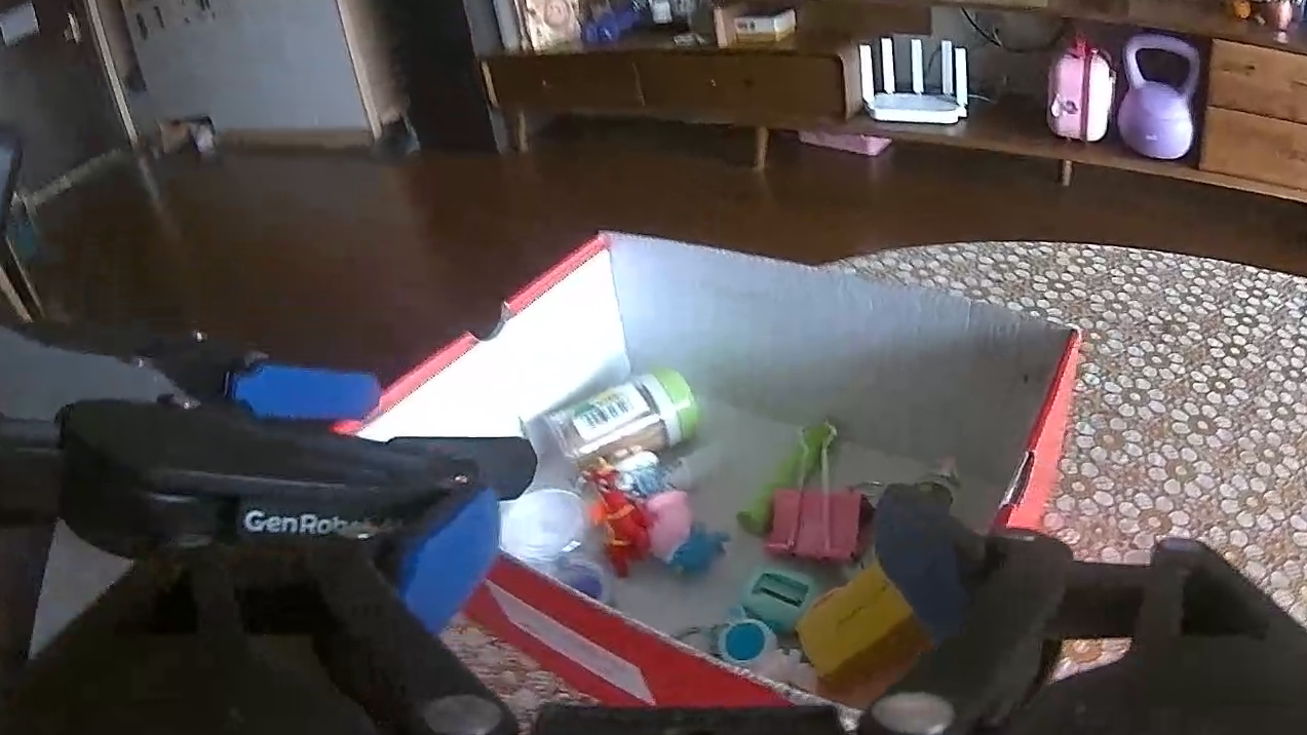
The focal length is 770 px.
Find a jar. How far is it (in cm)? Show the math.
Pixel: (652, 411)
Edges: (563, 451), (692, 395)
Size in the image = sqrt((692 - 563)^2 + (451 - 395)^2) = 141 px
Physical size: about 8.0 cm
Depth = focal length * physical size / size in the image = 770 * 8.0 / 141 = 43.7 cm
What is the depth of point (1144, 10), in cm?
136.1
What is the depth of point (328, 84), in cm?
280.0
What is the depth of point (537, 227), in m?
1.996
